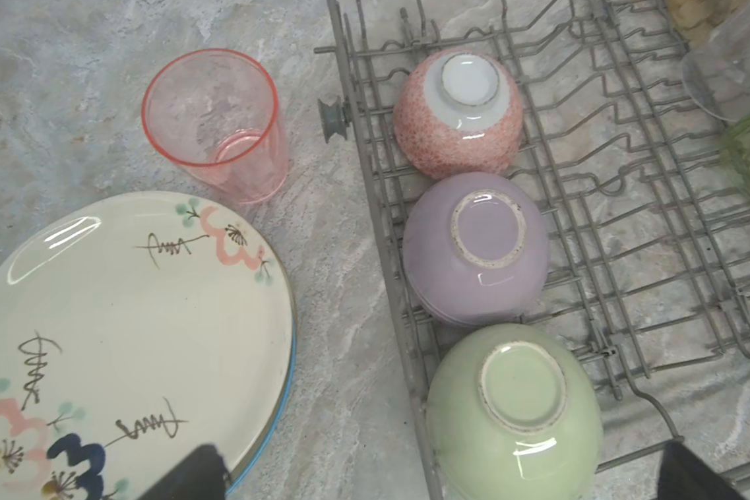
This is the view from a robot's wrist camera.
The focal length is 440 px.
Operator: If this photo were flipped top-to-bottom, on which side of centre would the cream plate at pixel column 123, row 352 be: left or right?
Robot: left
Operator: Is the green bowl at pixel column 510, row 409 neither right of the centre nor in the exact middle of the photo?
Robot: no
